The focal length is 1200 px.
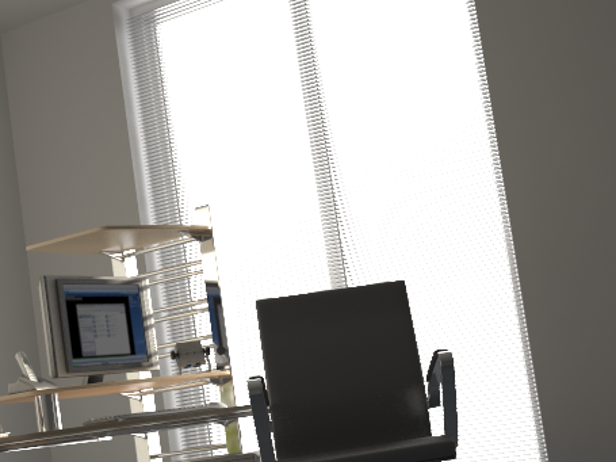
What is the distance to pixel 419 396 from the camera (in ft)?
12.0

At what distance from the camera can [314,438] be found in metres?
3.66

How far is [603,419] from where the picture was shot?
4.81 m

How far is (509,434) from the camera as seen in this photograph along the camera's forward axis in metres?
5.10

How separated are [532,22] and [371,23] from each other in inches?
36.5

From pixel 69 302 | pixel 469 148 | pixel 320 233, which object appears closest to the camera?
pixel 69 302

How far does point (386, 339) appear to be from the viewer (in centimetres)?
375

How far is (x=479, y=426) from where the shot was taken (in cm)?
531

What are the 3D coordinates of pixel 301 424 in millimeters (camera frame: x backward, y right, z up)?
(-3655, -20, -591)

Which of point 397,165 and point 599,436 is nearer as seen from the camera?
point 599,436

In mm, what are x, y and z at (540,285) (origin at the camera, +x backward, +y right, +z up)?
(-4997, 981, -227)

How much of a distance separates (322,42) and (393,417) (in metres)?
2.57

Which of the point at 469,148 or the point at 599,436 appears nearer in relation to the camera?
the point at 599,436

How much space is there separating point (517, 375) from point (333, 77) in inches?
66.1

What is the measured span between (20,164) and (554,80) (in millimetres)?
3086

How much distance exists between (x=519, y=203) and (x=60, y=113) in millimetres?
2701

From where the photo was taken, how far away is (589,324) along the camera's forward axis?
487 centimetres

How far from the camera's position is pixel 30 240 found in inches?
260

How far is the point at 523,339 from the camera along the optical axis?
520 cm

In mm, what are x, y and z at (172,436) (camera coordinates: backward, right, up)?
(-6063, -677, -1035)

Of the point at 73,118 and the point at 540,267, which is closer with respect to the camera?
the point at 540,267

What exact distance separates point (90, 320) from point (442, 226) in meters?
1.73

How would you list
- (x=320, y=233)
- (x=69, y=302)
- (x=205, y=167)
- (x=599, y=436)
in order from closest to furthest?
(x=69, y=302) → (x=599, y=436) → (x=320, y=233) → (x=205, y=167)
